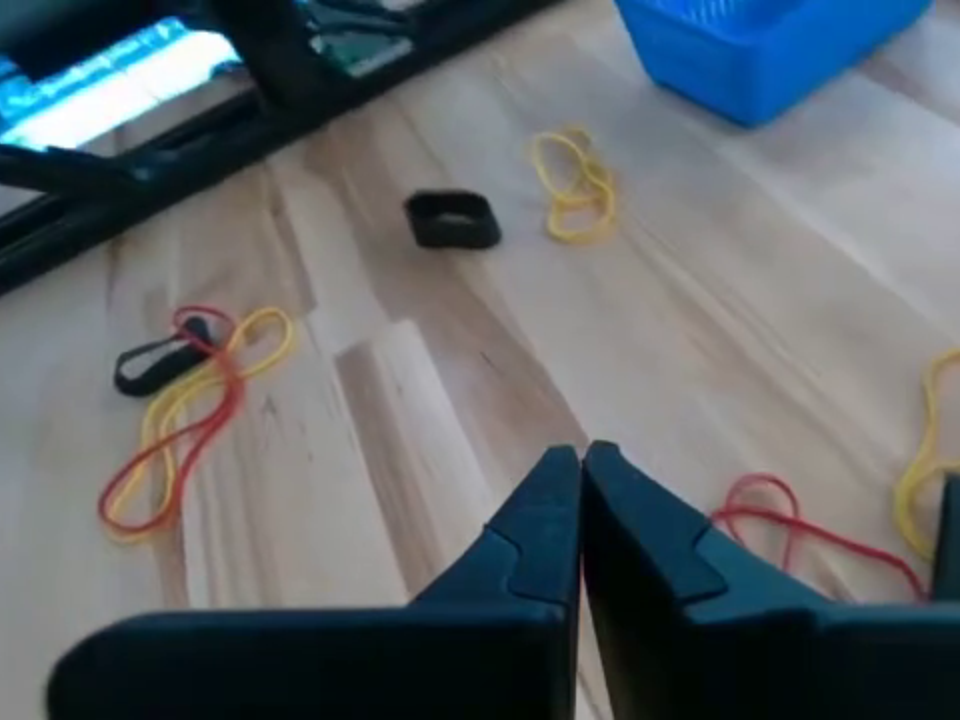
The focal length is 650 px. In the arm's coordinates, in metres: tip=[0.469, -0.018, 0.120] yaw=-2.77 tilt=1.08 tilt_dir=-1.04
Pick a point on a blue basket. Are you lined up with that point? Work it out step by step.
Blue basket: at (745, 53)
Going straight down, the gripper lands at: (675, 666)
Offset right in the picture ≈ 0.074 m
Offset up in the picture ≈ 0.240 m
Picture right, in the arm's axes = (cos(yaw), sin(yaw)) = (cos(-2.77), sin(-2.77)) = (-0.932, -0.363)
Picture up, in the arm's axes = (-sin(yaw), cos(yaw)) = (0.363, -0.932)
Move = offset right × picture right + offset up × picture up = 0.074 × (-0.932, -0.363) + 0.240 × (0.363, -0.932) = (0.018, -0.251) m
New position = tip + move = (0.469, -0.018) + (0.018, -0.251) = (0.487, -0.269) m
Distance to move = √(0.018² + (-0.251)²) = 0.252 m
Lined up (within 0.02 m)? 0.252 ≥ 0.02, so no
